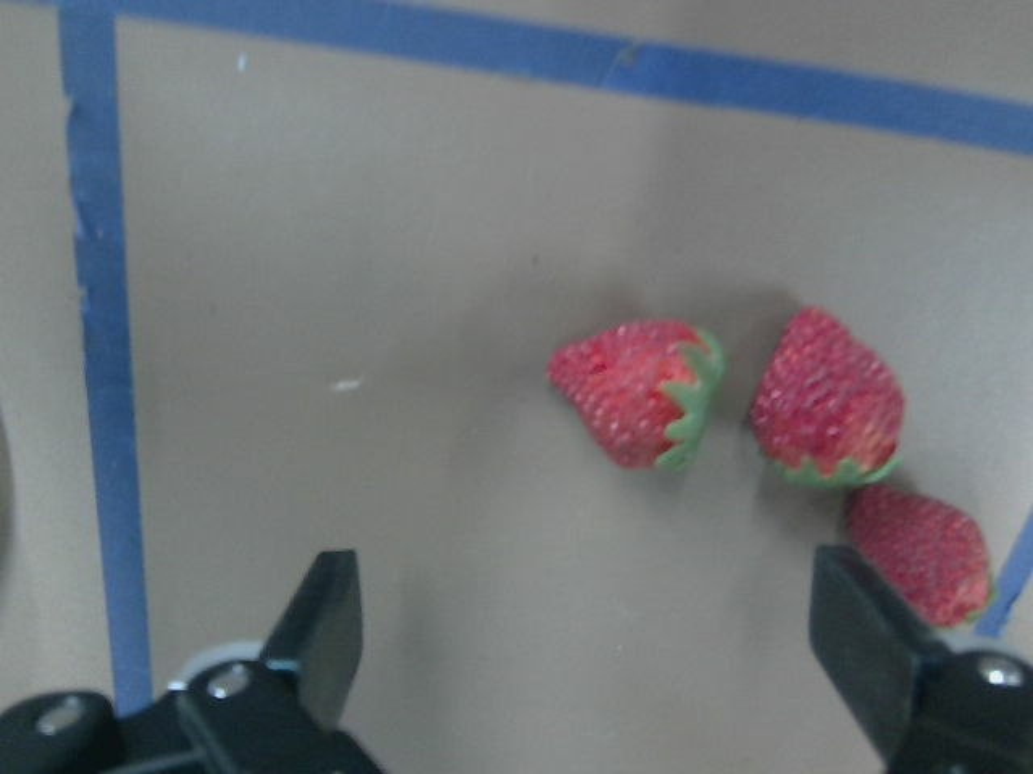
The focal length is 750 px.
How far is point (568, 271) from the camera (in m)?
0.165
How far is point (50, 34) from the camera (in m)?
0.137
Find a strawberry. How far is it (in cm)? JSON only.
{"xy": [639, 379], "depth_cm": 15.0}
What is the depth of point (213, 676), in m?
0.098
